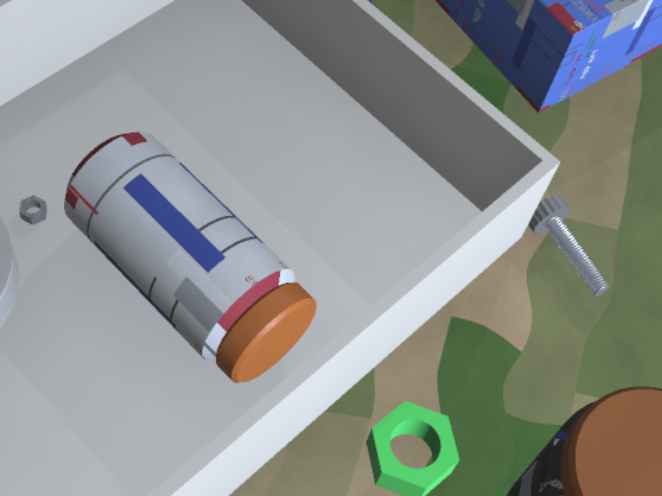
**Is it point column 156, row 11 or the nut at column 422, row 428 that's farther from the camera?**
Point column 156, row 11.

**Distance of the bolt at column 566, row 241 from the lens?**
Roughly 58.6 centimetres.

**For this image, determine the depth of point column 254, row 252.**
Roughly 50.9 centimetres.

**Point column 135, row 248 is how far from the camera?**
Roughly 51.2 centimetres.

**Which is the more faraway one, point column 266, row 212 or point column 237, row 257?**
Point column 266, row 212.

